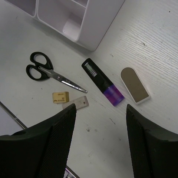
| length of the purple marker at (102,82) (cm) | 10 |
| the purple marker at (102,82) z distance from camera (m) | 0.27 |
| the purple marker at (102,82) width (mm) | 26 |
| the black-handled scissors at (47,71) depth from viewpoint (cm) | 32 |
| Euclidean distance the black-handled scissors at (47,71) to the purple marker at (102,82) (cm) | 14 |
